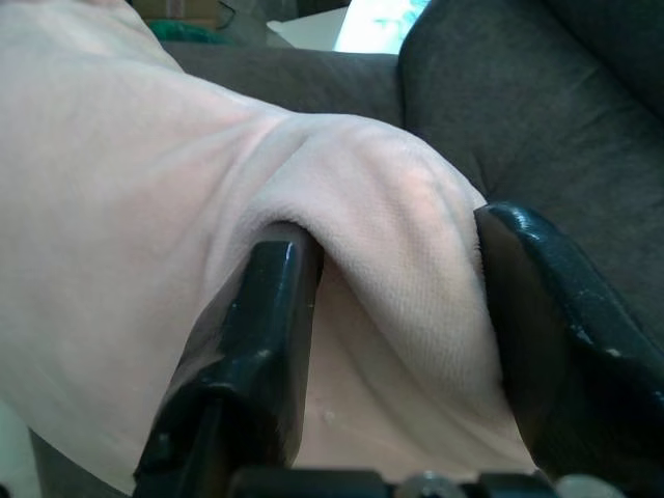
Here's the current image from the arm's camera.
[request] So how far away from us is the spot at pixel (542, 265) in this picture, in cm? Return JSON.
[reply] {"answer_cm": 6.5}
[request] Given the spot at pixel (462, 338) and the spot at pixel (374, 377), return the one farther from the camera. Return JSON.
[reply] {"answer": "spot at pixel (374, 377)"}
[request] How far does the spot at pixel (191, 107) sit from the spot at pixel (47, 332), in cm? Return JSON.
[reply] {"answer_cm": 9.4}
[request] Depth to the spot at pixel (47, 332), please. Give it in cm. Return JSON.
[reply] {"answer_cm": 14.6}
